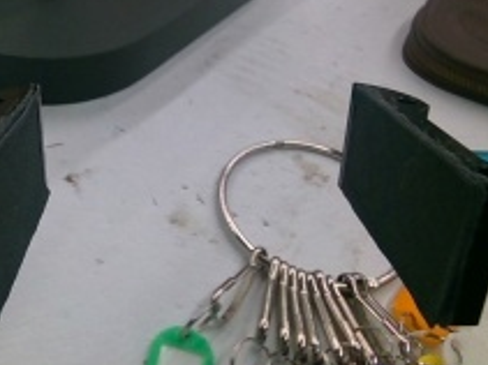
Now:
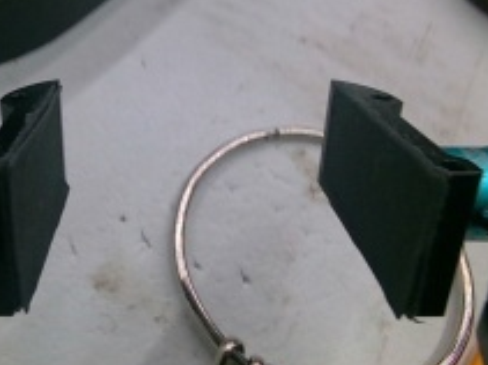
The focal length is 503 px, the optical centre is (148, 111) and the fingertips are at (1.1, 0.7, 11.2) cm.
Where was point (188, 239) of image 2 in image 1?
[227, 200]
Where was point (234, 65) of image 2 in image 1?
[251, 105]
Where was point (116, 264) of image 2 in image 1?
[183, 211]
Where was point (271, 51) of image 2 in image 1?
[275, 97]
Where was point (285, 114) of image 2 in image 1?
[286, 133]
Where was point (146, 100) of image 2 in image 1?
[194, 122]
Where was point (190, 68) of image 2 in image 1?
[221, 105]
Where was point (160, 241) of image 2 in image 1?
[209, 200]
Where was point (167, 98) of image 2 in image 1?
[207, 122]
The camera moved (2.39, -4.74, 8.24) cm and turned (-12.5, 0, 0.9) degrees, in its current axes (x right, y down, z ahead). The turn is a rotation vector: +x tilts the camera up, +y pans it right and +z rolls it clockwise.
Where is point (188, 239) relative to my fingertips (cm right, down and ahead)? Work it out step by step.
Same point in image 1: (227, 200)
Lens distortion: small
Without the rotation = (227, 200) rotated by (12.5, 0, -0.9) degrees = (226, 88)
Parallax in y = 88 − 239 = -151 px
Pixels from centre = 88 − 111 = -23 px
Depth = (focal length × move down − pixels from centre × move ahead) ÷ parallax = (503 × (-4.74) − (-23) × 8.24) ÷ (-151) = (-2384.22 − (-189.52)) ÷ (-151) = -2194.7 ÷ (-151) = 14.5 cm
Right of the camera = (x − centre x) × depth ÷ focal length = (188 − 148) × 14.5 ÷ 503 = 1.2 cm
Down from the camera = (y − centre y) × depth ÷ focal length = (239 − 111) × 14.5 ÷ 503 = 3.7 cm
Offset = (right, down, depth) − fingertips = (1.2, 3.7, 14.5) − (1.1, 0.7, 11.2) = (0.1, 3.0, 3.3) cm
Between the fingers? no
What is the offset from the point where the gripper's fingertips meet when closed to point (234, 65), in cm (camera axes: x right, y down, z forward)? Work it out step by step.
Same point in image 1: (251, 105)
Lens distortion: small
Without the rotation = (251, 105) rotated by (12.5, 0, -0.9) degrees = (253, -9)
Parallax in y = -9 − 65 = -74 px
Pixels from centre = -9 − 111 = -120 px
Depth = (focal length × move down − pixels from centre × move ahead) ÷ parallax = (503 × (-4.74) − (-120) × 8.24) ÷ (-74) = (-2384.22 − (-988.8)) ÷ (-74) = -1395.42 ÷ (-74) = 18.9 cm
Right of the camera = (x − centre x) × depth ÷ focal length = (234 − 148) × 18.9 ÷ 503 = 3.2 cm
Down from the camera = (y − centre y) × depth ÷ focal length = (65 − 111) × 18.9 ÷ 503 = -1.7 cm
Offset = (right, down, depth) − fingertips = (3.2, -1.7, 18.9) − (1.1, 0.7, 11.2) = (2.1, -2.4, 7.7) cm
Between the fingers? no
